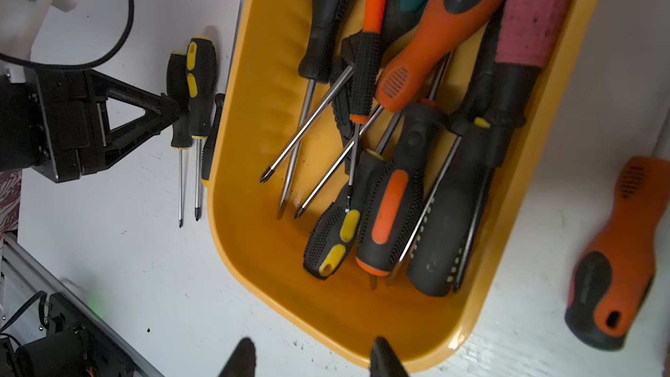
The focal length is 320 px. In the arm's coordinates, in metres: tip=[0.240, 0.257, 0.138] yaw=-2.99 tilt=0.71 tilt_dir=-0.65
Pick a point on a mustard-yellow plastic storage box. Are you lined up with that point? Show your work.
Mustard-yellow plastic storage box: at (285, 264)
Going straight down, the gripper lands at: (401, 270)
Offset right in the picture ≈ -0.071 m
Offset up in the picture ≈ -0.003 m
Picture right, in the arm's axes = (cos(yaw), sin(yaw)) = (cos(-2.99), sin(-2.99)) = (-0.989, -0.151)
Picture up, in the arm's axes = (-sin(yaw), cos(yaw)) = (0.151, -0.989)
Move = offset right × picture right + offset up × picture up = -0.071 × (-0.989, -0.151) + (-0.003) × (0.151, -0.989) = (0.070, 0.014) m
Target = tip + move = (0.240, 0.257) + (0.070, 0.014) = (0.310, 0.271) m
Length of the move = √(0.070² + 0.014²) = 0.071 m
Lined up (within 0.02 m)? 0.071 ≥ 0.02, so no
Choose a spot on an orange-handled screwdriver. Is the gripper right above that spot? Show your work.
Orange-handled screwdriver: at (621, 244)
Going straight down, the gripper lands at: (401, 270)
Offset right in the picture ≈ 0.096 m
Offset up in the picture ≈ 0.023 m
Picture right, in the arm's axes = (cos(yaw), sin(yaw)) = (cos(-2.99), sin(-2.99)) = (-0.989, -0.151)
Picture up, in the arm's axes = (-sin(yaw), cos(yaw)) = (0.151, -0.989)
Move = offset right × picture right + offset up × picture up = 0.096 × (-0.989, -0.151) + 0.023 × (0.151, -0.989) = (-0.091, -0.037) m
Target = tip + move = (0.240, 0.257) + (-0.091, -0.037) = (0.149, 0.220) m
Length of the move = √((-0.091)² + (-0.037)²) = 0.098 m
Lined up (within 0.02 m)? 0.098 ≥ 0.02, so no
